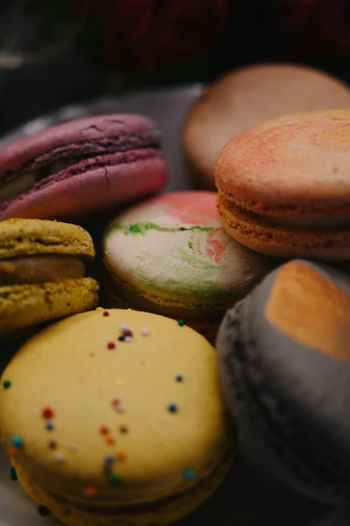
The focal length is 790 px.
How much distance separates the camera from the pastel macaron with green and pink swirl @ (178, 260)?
about 210 mm
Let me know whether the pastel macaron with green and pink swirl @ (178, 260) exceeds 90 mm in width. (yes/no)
no
